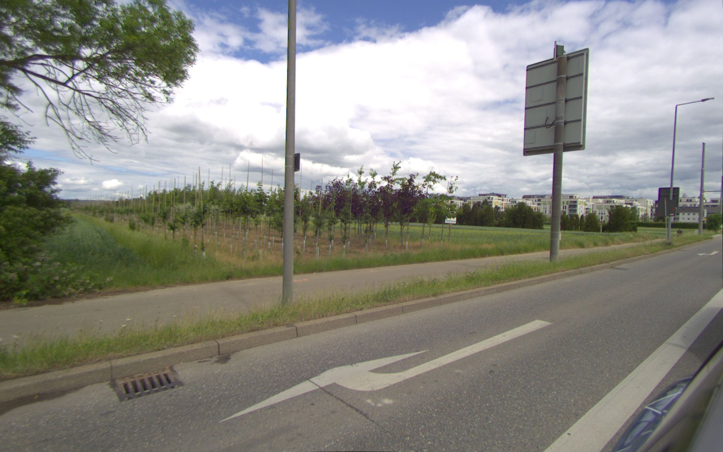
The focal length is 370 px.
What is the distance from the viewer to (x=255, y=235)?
36.4 meters

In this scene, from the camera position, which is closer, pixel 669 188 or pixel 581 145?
pixel 581 145

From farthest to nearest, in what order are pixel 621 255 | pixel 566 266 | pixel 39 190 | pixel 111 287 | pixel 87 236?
pixel 87 236, pixel 621 255, pixel 566 266, pixel 111 287, pixel 39 190

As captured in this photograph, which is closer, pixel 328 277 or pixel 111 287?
pixel 111 287

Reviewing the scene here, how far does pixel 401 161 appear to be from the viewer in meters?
29.0

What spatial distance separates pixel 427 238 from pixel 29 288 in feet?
92.0

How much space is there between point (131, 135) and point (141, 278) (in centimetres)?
372

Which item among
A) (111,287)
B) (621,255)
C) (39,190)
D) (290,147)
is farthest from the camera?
(621,255)

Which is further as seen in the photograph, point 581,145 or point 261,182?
point 261,182

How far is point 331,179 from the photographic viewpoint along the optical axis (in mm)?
29835

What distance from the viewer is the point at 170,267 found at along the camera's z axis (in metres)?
12.1

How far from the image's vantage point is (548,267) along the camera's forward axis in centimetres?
1039

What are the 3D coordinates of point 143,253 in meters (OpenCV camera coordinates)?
(-9.47, 1.35, 16.59)

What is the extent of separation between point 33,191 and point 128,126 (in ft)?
8.71

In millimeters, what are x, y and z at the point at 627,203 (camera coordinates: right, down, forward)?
(43803, -2882, 60480)

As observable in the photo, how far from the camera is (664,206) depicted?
23.4 meters

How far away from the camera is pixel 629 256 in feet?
49.2

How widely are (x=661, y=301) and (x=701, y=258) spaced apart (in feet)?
41.6

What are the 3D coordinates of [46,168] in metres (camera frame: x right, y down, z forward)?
(-6.77, -1.12, 8.17)

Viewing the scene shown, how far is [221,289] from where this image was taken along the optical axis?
9.79 meters

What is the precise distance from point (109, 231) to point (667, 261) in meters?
32.2

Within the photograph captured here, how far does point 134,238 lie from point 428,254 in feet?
47.9

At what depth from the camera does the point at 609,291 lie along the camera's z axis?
8.23 meters
